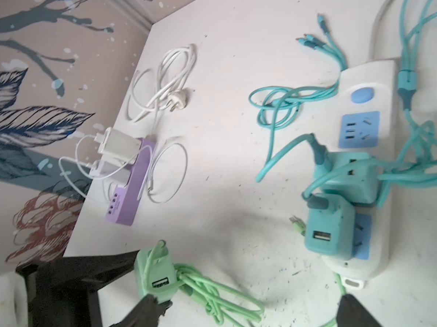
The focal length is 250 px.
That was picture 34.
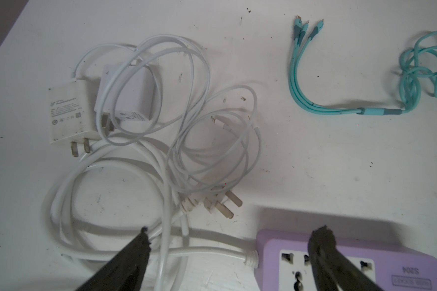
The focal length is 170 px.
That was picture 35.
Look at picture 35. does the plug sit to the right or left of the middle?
left
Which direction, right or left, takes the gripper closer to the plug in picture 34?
right
